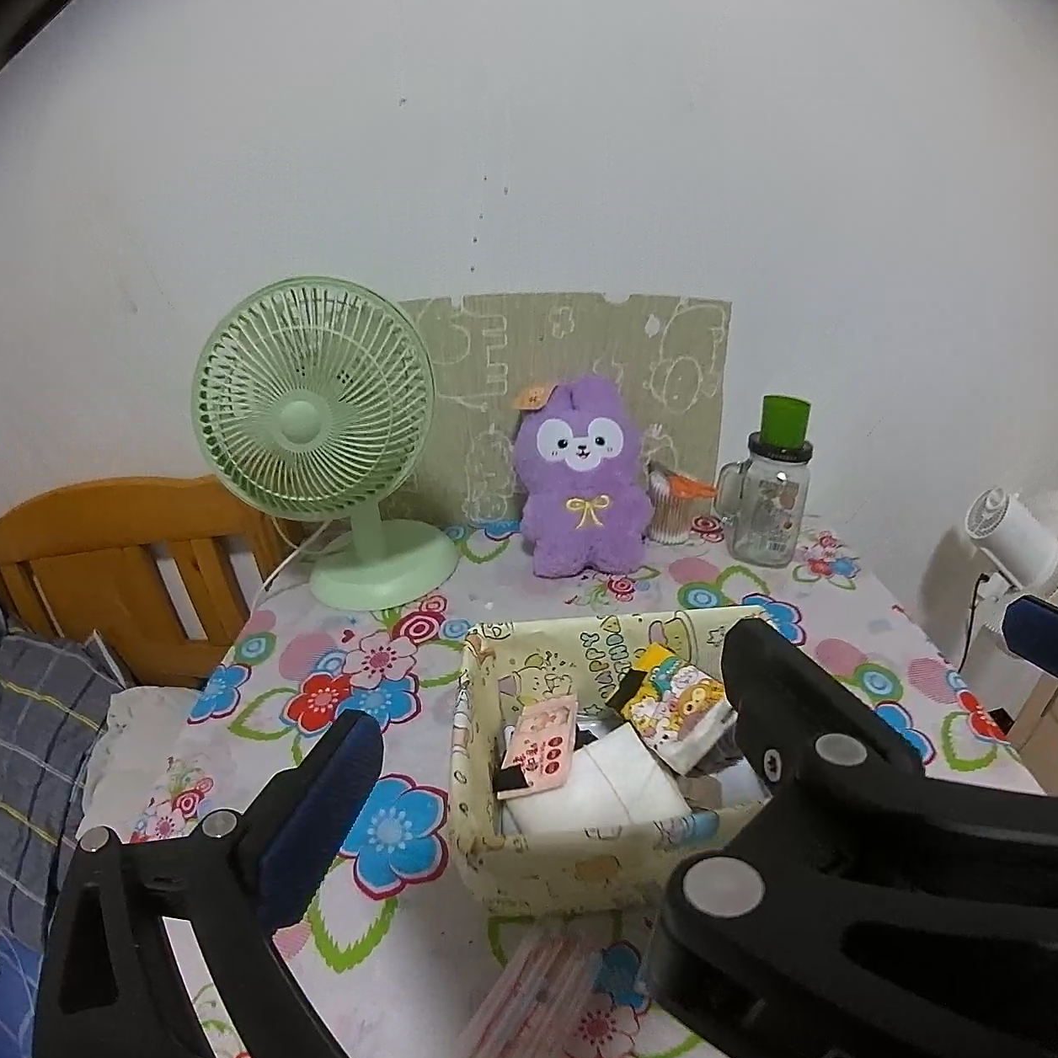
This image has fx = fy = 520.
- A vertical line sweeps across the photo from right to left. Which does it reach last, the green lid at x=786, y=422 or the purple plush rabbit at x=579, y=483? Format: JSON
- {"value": "the purple plush rabbit"}
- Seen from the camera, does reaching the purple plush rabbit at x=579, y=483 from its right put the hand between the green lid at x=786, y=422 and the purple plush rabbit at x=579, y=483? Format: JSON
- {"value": "yes"}
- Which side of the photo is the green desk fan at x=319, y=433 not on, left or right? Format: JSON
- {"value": "right"}
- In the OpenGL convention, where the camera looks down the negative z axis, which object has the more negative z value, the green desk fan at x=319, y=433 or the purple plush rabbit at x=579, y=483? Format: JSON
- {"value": "the purple plush rabbit"}
